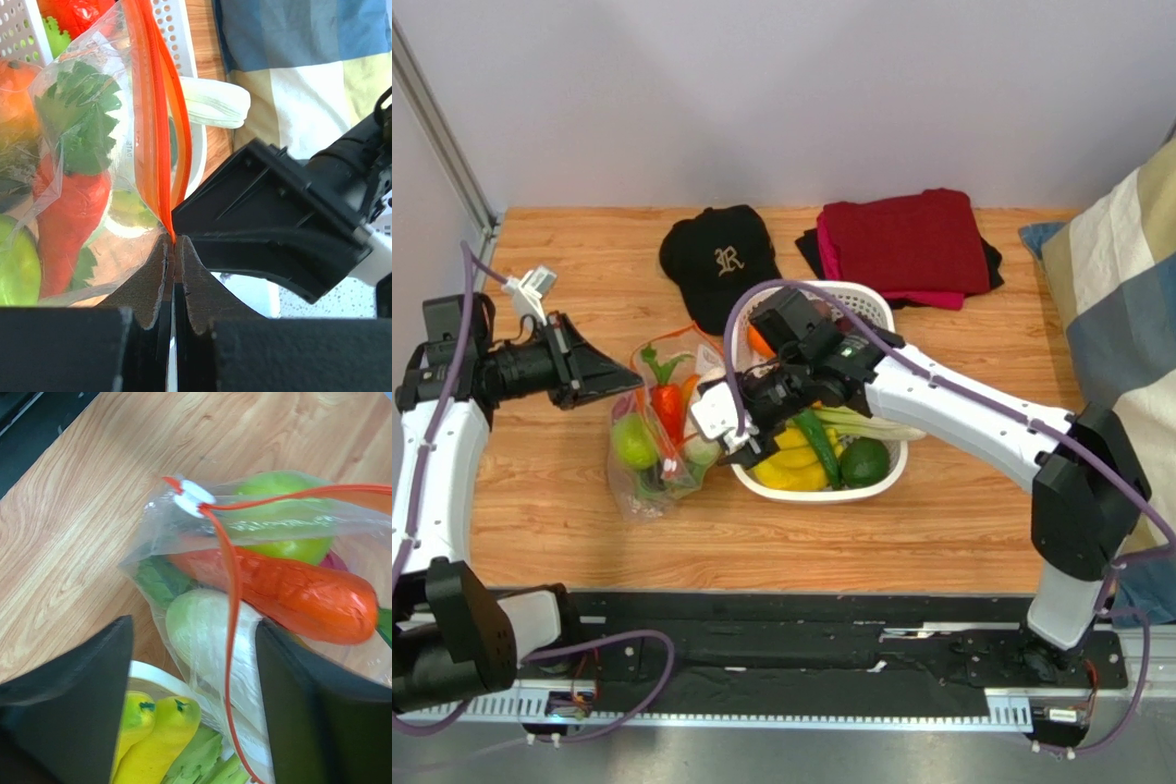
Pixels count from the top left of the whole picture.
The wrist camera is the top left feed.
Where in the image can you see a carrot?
(68, 221)

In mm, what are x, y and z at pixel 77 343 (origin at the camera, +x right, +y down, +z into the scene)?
(-11, 13, 31)

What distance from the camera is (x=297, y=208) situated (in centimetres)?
21.3

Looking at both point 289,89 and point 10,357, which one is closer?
point 10,357

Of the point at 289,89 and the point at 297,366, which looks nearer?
the point at 297,366

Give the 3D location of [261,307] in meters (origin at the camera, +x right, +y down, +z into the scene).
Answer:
(0.181, 0.311, 0.999)

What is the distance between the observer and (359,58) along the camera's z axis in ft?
2.195

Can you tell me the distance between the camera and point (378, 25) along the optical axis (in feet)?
2.188

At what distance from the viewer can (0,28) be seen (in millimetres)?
284

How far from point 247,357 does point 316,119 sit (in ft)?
2.419

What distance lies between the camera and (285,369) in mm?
31

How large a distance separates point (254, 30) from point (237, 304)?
0.688 metres

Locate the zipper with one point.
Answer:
[154,123]

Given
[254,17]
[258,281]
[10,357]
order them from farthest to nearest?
[258,281] → [254,17] → [10,357]

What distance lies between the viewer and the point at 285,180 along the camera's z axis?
0.217 metres

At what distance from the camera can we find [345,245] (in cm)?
19.8

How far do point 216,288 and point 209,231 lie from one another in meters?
0.117

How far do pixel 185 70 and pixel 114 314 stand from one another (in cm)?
45.9

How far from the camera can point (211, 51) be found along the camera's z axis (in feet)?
2.325
